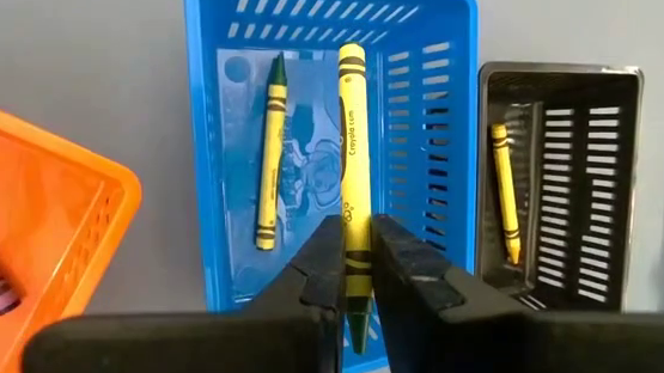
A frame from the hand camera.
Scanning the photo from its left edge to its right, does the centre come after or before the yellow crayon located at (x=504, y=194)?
before

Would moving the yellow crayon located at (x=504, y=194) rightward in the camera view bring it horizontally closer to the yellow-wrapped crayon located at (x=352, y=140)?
no

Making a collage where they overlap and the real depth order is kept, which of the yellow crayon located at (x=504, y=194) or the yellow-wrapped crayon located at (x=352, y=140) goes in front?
the yellow-wrapped crayon

